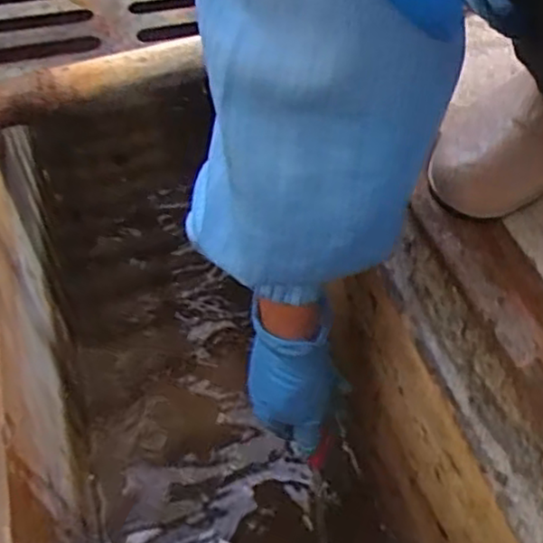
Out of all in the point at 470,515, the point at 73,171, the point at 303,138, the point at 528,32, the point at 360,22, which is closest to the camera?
the point at 360,22

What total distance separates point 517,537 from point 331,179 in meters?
0.223

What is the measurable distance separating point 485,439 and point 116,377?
1.989 feet

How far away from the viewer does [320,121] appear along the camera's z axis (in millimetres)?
343

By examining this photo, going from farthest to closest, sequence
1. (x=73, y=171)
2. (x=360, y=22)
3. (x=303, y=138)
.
(x=73, y=171) → (x=303, y=138) → (x=360, y=22)

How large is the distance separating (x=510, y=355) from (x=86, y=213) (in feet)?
2.113

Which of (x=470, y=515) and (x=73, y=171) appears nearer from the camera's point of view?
(x=470, y=515)

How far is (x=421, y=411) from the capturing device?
19.26 inches

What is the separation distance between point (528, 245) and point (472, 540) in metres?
0.194

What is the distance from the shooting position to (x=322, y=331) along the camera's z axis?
50.4cm

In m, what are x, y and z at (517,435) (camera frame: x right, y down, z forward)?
(0.150, 0.099, 0.427)

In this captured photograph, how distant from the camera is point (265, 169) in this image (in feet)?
1.176

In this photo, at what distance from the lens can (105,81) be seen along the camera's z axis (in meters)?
0.479

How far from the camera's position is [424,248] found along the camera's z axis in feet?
1.697

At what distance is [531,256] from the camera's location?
0.452 metres

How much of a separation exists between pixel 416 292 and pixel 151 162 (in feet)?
2.124

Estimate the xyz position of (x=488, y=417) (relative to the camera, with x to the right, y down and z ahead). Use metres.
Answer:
(0.135, 0.089, 0.435)

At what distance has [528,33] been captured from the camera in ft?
1.896

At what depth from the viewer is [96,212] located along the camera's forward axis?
0.956m

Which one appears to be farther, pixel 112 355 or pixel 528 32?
pixel 112 355

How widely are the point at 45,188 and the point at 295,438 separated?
0.488 metres

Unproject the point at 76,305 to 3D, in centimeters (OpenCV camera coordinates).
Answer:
(-24.0, 3.9, 90.7)

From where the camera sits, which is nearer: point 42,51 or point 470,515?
point 470,515
